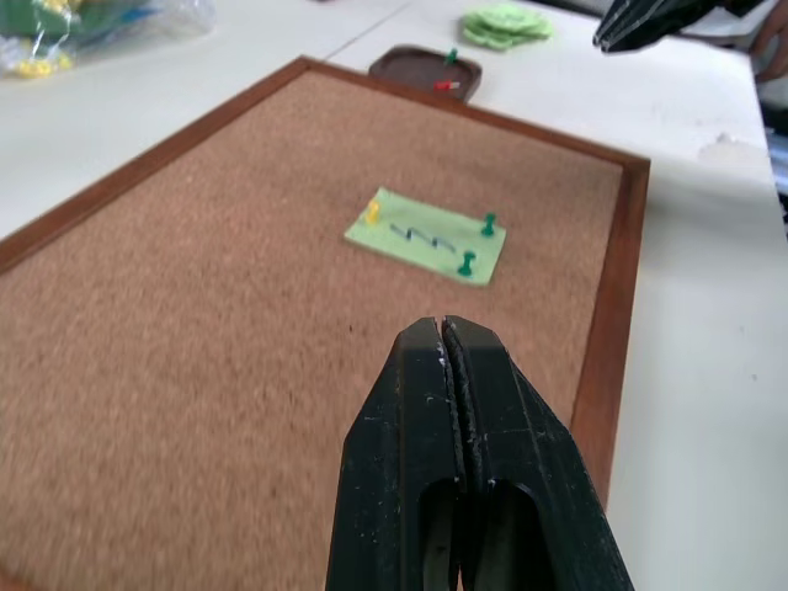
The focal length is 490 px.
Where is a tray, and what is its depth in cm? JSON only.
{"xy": [429, 72], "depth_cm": 42.5}
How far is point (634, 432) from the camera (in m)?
0.20
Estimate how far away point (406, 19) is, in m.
0.53
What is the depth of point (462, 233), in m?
0.28
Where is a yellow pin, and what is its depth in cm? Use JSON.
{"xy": [373, 211], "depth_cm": 27.9}
